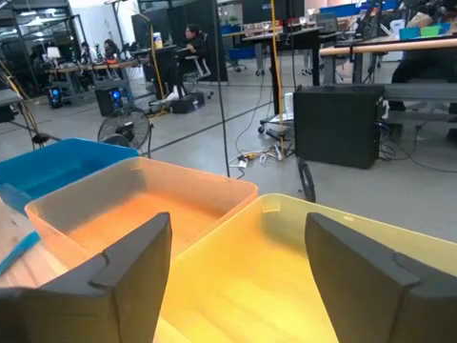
How far ahead of your fingertips is the yellow tray located at x=243, y=296, counting only the way the gripper faces? -> Approximately 14.1 cm.
Could you tell me the side and height adjustment to line the gripper up with the yellow tray located at x=243, y=296? -> 2.0 cm to the right and 16.0 cm down in the end effector's frame.
